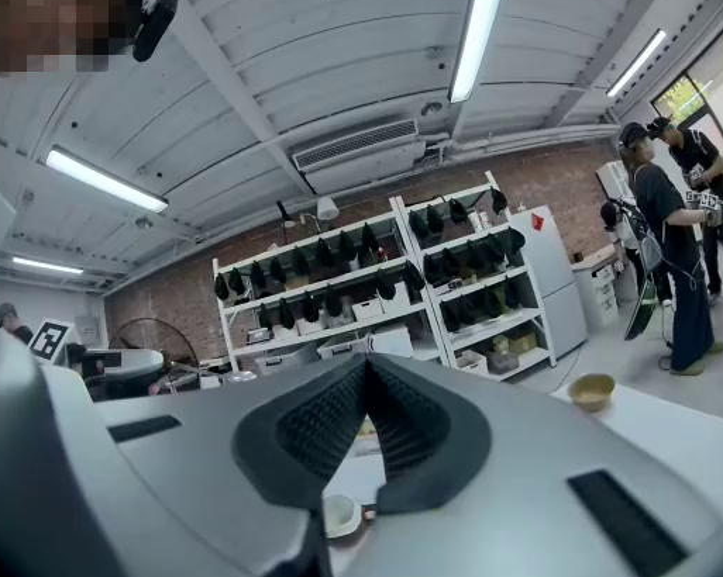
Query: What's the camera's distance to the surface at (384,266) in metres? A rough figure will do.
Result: 2.0 metres.
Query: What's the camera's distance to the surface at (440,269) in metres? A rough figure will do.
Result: 1.9 metres.
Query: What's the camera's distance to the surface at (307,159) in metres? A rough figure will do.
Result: 2.0 metres.
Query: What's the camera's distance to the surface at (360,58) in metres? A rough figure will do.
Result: 1.2 metres.
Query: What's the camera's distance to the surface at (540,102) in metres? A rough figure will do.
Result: 1.8 metres.
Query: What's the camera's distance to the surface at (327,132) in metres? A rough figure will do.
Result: 2.0 metres.
